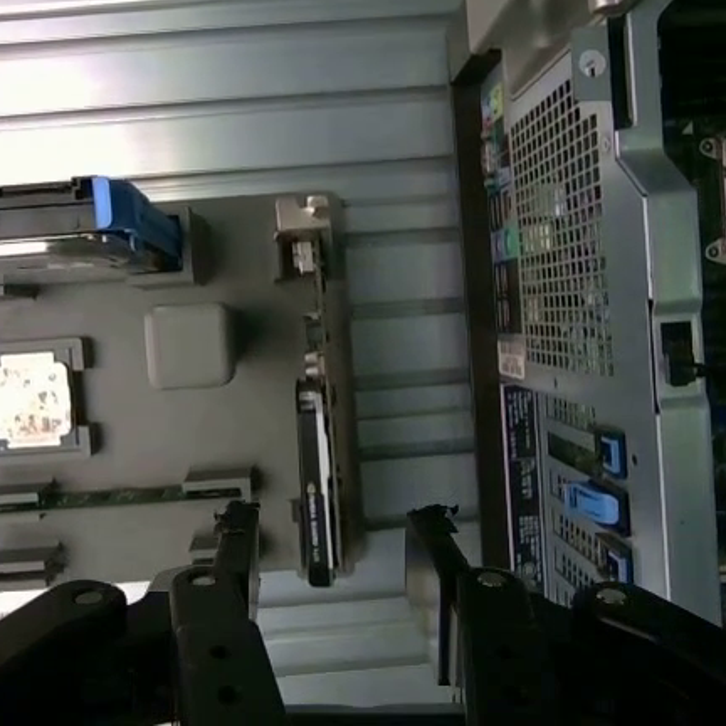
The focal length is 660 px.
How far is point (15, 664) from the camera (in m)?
0.082
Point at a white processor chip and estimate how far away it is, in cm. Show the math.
Position in the image: (27, 389)
Edges: (26, 353), (32, 445)
Size in pixels = √((32 − 26)² + (445 − 353)²) = 92 px
Actual size ≈ 4.9 cm
Depth = focal length × actual size ÷ size in pixels = 660 × 4.9 ÷ 92 = 35.2 cm
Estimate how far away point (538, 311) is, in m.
0.294
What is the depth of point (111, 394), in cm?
36.3
